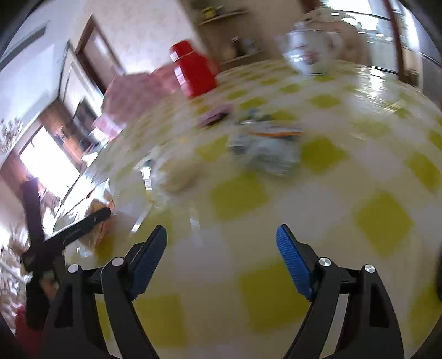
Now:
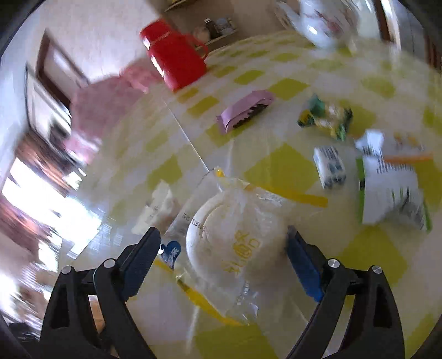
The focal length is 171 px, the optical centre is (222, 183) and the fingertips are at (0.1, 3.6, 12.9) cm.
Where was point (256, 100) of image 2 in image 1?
[222, 109]
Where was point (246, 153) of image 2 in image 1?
[205, 138]
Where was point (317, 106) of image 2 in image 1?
[252, 113]
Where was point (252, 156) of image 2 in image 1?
[206, 140]
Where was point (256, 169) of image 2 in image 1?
[203, 147]
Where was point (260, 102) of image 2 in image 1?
[224, 111]
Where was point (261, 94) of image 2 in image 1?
[228, 106]
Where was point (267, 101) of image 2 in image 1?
[228, 111]
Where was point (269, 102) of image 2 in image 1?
[230, 112]
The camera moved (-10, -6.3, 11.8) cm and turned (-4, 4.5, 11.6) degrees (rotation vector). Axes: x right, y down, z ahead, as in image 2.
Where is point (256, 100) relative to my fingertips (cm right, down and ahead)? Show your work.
Match in image 1: (222, 109)
Lens distortion: too large to triangulate
Depth by eye ≈ 19.6 cm
Right of the camera ≈ 4.4 cm
Down from the camera ≈ -10.6 cm
From the fingertips = (right, down, depth) − fingertips = (4.4, -10.6, 19.6) − (0.1, 3.6, 12.9) = (4.3, -14.2, 6.7) cm
If I closed now, would that point be between the fingertips? no
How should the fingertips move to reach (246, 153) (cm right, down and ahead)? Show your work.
Match in image 1: (205, 138)
Lens distortion: small
Corrected for the turn = (205, 138) rotated by (4, -4.5, -11.6) degrees = (181, 130)
Disparity in x = 181 − 246 = -65 px
Pixels from centre = 181 − 222 = -41 px
Depth = (focal length × move right − pixels from centre × move ahead) / disparity = (171 × (-10) − (-41) × 11.8) / (-65) = (-1710 − (-483.8)) / (-65) = -1226.2 / (-65) = 18.9 cm
Right of the camera = (x − centre x) × depth / focal length = (246 − 222) × 18.9 / 171 = 2.7 cm
Down from the camera = (y − centre y) × depth / focal length = (153 − 183) × 18.9 / 171 = -3.3 cm
From the fingertips = (right, down, depth) − fingertips = (2.7, -3.3, 18.9) − (0.1, 3.6, 12.9) = (2.6, -6.9, 6.0) cm
If I closed now, would that point be between the fingertips? no
